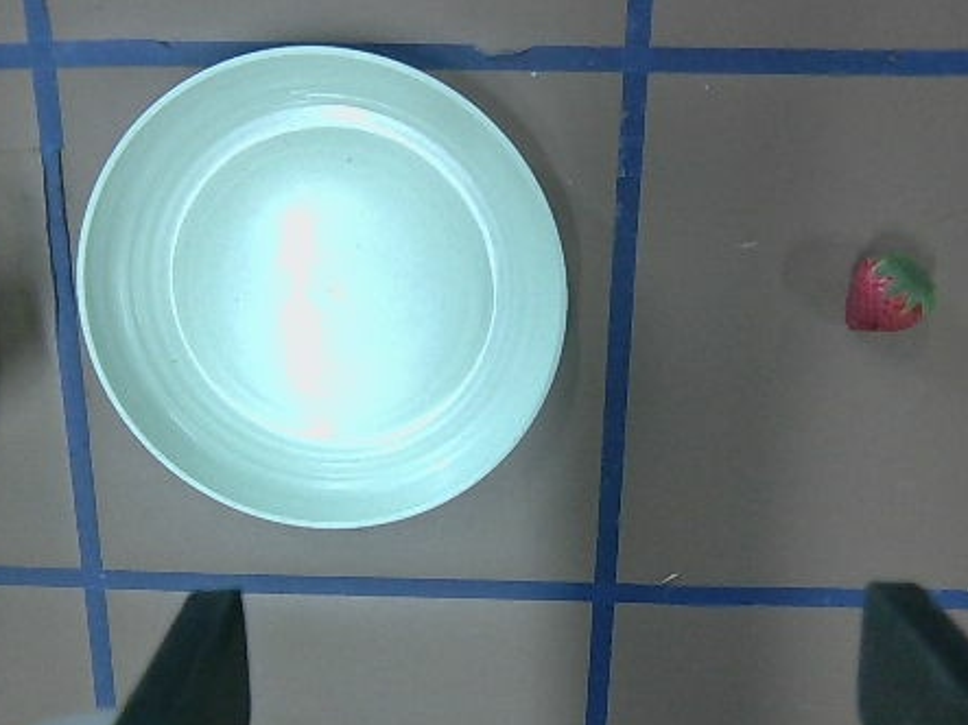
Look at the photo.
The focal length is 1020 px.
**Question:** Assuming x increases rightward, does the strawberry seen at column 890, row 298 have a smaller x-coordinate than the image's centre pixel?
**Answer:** no

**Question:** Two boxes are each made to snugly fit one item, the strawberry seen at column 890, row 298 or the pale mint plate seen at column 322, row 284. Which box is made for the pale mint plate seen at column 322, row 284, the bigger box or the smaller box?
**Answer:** the bigger box

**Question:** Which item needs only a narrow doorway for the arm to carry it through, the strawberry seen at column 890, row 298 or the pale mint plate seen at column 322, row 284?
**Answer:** the strawberry

